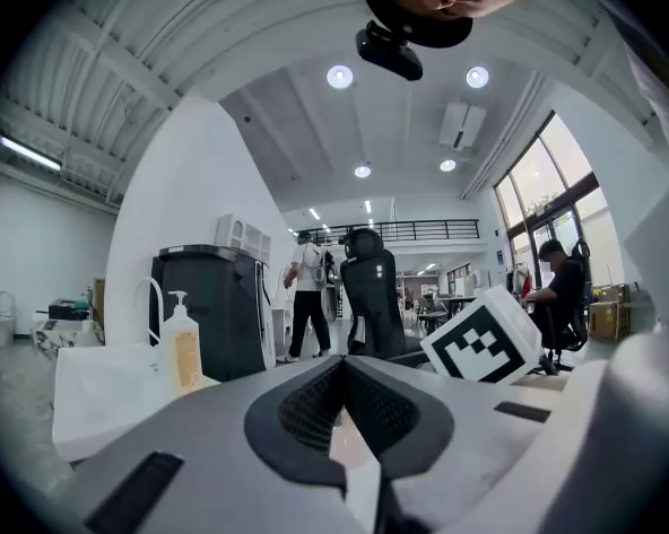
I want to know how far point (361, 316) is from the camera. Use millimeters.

977 mm.

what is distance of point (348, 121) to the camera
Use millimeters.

3908 mm.

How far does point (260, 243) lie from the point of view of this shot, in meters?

2.679 m.

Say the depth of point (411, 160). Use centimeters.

487.7 cm.

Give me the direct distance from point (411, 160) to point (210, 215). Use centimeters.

586.6 cm.

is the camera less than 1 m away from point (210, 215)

No.

